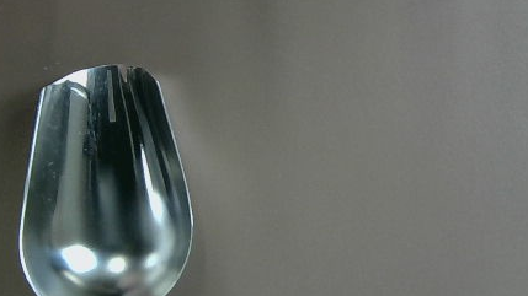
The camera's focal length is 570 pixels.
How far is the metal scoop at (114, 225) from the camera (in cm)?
33.4
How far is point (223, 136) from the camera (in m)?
0.373
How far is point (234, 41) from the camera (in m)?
0.371
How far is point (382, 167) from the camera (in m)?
0.379
